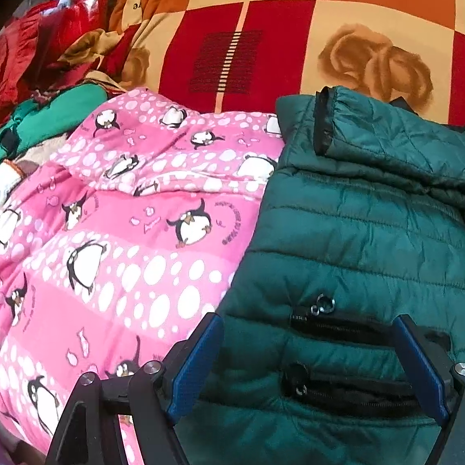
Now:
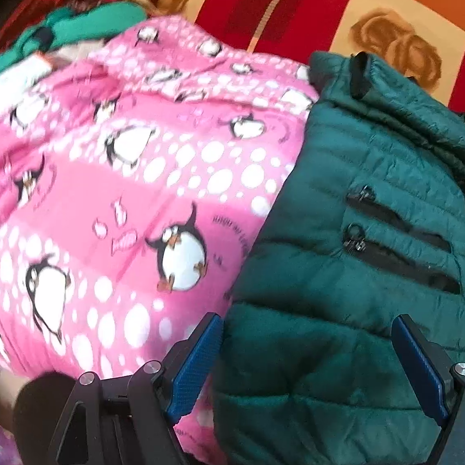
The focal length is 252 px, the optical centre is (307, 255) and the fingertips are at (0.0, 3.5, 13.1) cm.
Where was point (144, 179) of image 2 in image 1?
[99, 307]
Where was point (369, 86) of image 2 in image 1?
[332, 134]
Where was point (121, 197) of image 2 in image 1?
[83, 327]
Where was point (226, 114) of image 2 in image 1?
[177, 209]
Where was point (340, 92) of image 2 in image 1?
[300, 150]
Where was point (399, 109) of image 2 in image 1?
[374, 157]
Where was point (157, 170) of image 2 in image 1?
[108, 297]
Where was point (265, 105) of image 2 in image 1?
[218, 188]
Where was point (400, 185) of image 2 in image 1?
[379, 270]
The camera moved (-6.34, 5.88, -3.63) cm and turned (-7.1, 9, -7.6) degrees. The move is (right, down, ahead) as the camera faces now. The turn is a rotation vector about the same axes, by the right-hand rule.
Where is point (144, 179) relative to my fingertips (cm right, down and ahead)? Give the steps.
Match in image 1: (99, 307)
Lens distortion: too large to triangulate
Depth ≈ 15.4 cm
Right of the camera ≈ -12.2 cm
Down from the camera ≈ -5.7 cm
Offset = (right, down, depth) - fingertips = (-12.2, -5.7, 15.4) - (0.0, 3.5, 13.1) = (-12.2, -9.2, 2.3) cm
Between the fingers? no
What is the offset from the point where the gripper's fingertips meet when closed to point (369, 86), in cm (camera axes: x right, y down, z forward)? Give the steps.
Match in image 1: (332, 134)
Lens distortion: too large to triangulate
Depth ≈ 23.1 cm
Right of the camera ≈ 7.0 cm
Down from the camera ≈ -19.0 cm
Offset = (right, down, depth) - fingertips = (7.0, -19.0, 23.1) - (0.0, 3.5, 13.1) = (7.0, -22.5, 10.0) cm
Between the fingers? no
